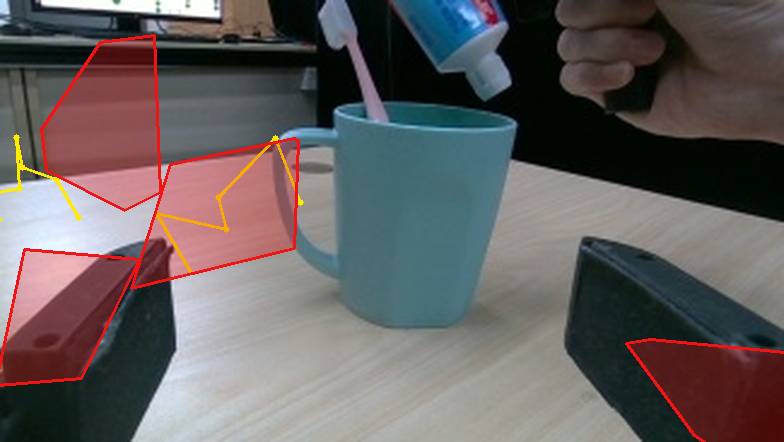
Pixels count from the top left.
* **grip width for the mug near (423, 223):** 0.106 m
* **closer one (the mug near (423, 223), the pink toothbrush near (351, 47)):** the mug
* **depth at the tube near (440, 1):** 0.238 m
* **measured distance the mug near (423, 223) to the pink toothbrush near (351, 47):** 0.115 m
